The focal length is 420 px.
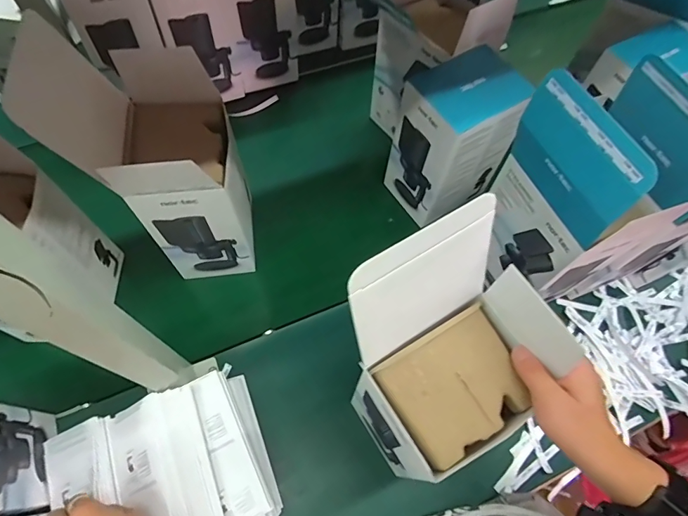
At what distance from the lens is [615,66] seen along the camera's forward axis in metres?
0.624

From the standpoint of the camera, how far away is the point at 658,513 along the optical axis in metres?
0.334

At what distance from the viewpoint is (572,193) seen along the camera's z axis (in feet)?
1.416

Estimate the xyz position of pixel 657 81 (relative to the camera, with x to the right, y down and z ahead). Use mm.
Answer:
(308, -173, 415)

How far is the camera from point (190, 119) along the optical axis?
0.538 m

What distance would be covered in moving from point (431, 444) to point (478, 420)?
51 millimetres

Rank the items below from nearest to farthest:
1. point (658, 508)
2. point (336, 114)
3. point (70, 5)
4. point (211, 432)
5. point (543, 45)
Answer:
point (658, 508), point (211, 432), point (70, 5), point (543, 45), point (336, 114)

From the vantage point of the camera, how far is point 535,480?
0.566 meters

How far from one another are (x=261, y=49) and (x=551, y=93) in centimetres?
56.4

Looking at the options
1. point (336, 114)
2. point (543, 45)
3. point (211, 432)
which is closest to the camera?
point (211, 432)

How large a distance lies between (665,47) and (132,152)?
81.0 cm

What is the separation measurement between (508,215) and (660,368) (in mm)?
350

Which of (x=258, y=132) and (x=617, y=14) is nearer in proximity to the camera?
(x=617, y=14)

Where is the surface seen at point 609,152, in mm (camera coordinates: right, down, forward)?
(234, -93, 372)

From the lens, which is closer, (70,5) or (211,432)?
(211,432)

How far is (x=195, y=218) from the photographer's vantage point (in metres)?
0.537

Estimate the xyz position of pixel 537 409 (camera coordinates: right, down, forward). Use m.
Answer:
(0.174, 0.137, 0.374)

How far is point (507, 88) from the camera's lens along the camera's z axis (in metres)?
0.588

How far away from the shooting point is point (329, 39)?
91.6 cm

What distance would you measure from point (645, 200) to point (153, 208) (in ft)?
1.884

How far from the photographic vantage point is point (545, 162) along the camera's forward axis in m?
0.449

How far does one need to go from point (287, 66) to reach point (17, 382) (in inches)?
28.96

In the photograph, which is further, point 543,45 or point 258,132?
point 258,132
